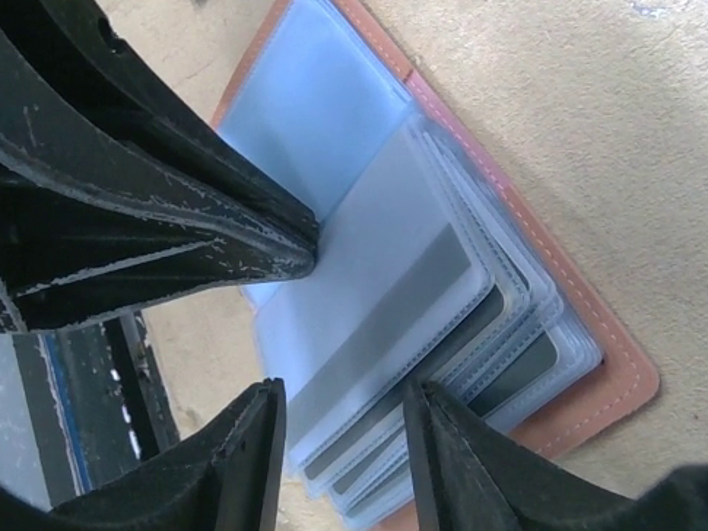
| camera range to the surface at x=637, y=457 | 141 mm |
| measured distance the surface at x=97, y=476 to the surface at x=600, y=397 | 273 mm |
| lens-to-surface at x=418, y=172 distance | 158 mm |
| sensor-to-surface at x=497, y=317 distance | 138 mm |
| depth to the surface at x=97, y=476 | 325 mm |
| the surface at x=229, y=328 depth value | 245 mm |
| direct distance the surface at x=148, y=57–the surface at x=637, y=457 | 242 mm |
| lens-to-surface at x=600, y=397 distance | 144 mm |
